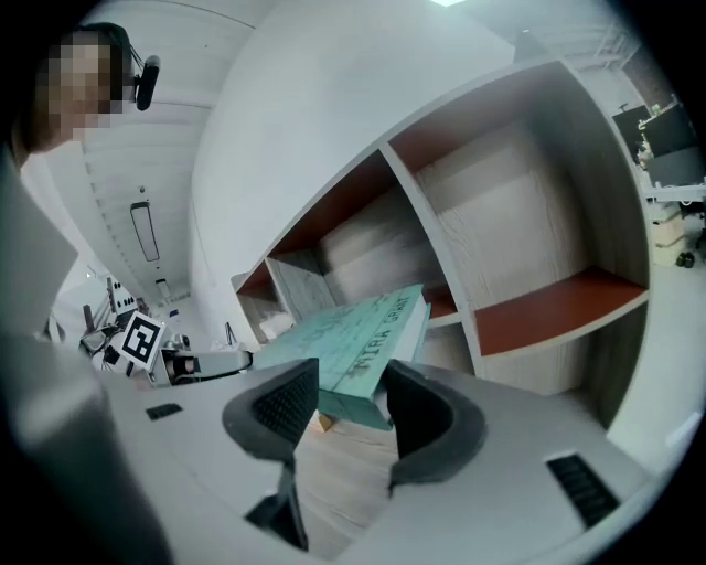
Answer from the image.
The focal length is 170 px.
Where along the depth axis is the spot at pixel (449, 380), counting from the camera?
Approximately 6.2cm
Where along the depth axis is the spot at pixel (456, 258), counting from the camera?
Approximately 25.5cm
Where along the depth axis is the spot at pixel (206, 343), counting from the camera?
Approximately 288.1cm
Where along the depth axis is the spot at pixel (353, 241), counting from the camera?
Approximately 35.9cm
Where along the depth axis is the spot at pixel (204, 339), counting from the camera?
Approximately 289.3cm
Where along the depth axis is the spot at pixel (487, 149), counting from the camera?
Approximately 17.6cm
